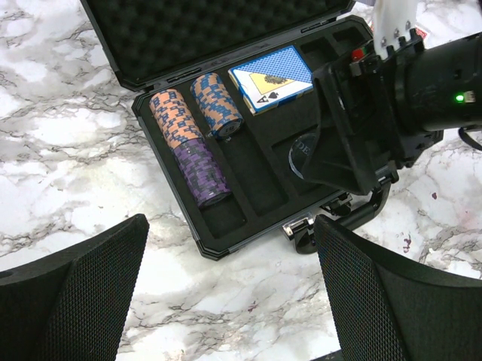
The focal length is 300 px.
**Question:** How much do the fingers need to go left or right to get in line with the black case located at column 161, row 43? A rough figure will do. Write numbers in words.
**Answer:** Left nine centimetres.

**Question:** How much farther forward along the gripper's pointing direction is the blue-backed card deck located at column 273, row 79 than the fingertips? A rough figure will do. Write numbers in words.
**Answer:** Twenty-four centimetres.

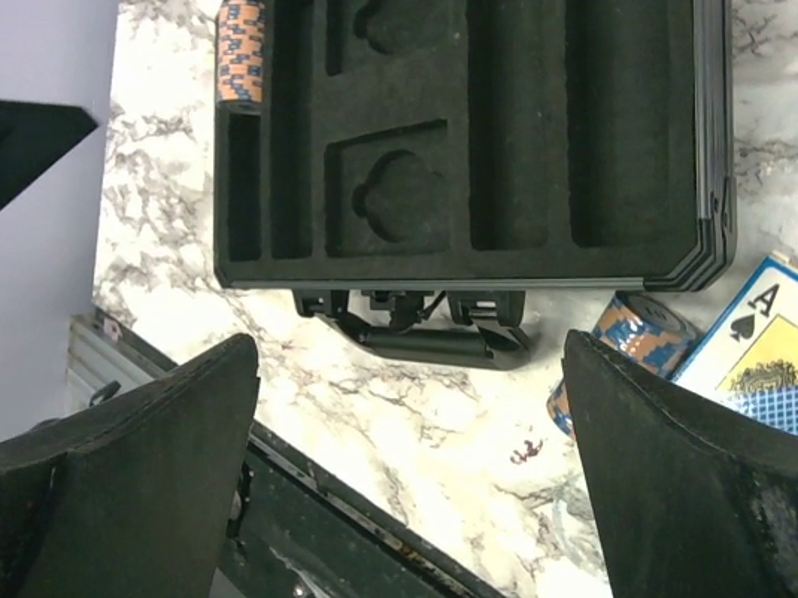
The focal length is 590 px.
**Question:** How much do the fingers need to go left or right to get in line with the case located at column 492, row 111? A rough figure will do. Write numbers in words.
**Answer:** Right four centimetres.

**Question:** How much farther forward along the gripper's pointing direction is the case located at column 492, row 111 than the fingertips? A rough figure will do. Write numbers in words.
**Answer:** Seventeen centimetres.

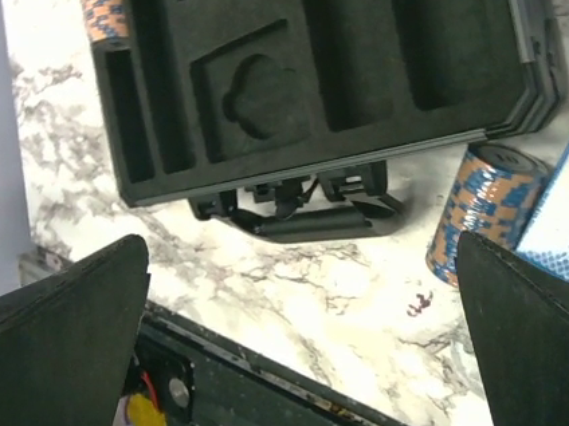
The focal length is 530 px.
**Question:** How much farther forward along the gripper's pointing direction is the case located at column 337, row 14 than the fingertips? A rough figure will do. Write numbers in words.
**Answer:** Seventeen centimetres.

